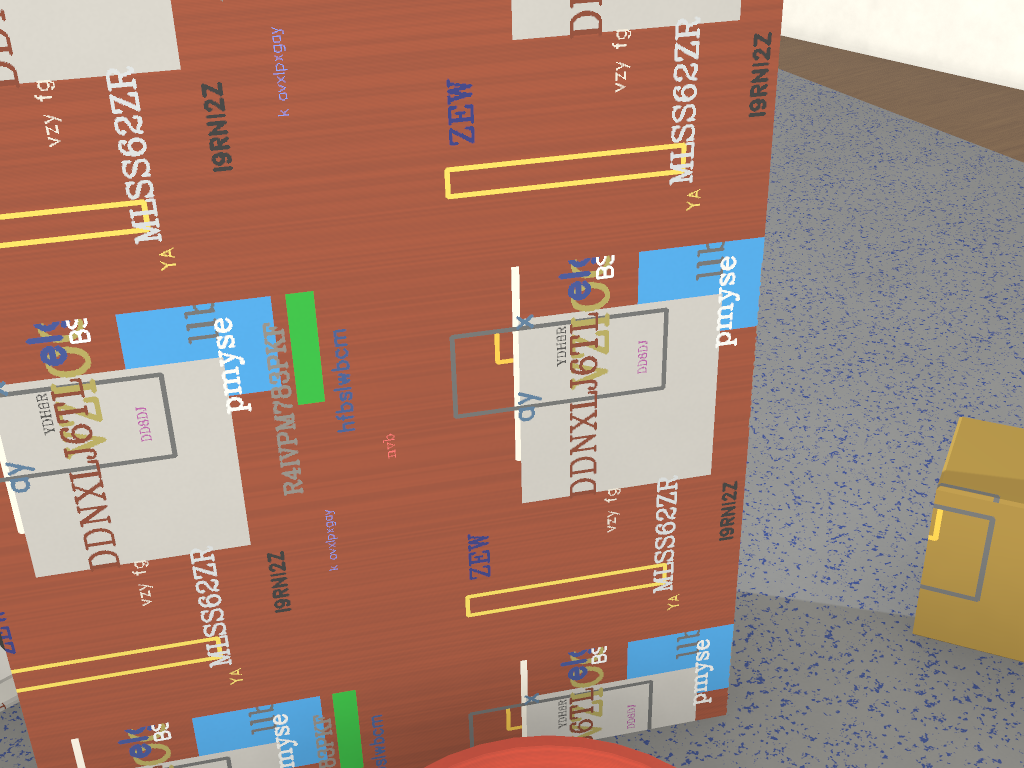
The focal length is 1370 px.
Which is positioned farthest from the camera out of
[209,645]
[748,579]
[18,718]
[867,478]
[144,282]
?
[867,478]

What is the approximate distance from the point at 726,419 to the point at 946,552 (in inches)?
3.52

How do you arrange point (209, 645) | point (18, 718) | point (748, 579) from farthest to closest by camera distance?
point (748, 579) → point (18, 718) → point (209, 645)

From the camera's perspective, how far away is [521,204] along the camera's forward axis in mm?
254

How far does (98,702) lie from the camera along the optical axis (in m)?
0.288

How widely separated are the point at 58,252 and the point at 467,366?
0.079 m

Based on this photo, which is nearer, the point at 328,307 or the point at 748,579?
the point at 328,307

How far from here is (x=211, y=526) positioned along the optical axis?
273mm

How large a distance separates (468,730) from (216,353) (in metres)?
0.115

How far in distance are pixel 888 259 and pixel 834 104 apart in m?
0.190

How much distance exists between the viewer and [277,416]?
26.4cm

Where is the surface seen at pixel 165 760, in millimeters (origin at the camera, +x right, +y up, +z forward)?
(-76, -83, 300)

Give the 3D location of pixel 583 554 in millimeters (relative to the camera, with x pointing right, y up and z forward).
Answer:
(16, -37, 299)

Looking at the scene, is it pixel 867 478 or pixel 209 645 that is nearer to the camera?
pixel 209 645

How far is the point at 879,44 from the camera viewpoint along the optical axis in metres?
3.672

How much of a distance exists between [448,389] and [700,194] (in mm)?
62

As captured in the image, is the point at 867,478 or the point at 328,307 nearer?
the point at 328,307

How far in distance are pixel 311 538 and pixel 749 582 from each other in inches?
5.81

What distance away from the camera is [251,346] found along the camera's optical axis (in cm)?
25.5

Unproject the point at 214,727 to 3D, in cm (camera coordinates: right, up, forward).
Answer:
(-6.5, -7.5, 29.9)

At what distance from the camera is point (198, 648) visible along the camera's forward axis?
11.31 inches

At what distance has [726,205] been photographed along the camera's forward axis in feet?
0.865

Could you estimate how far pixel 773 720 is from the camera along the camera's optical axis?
33.3 centimetres
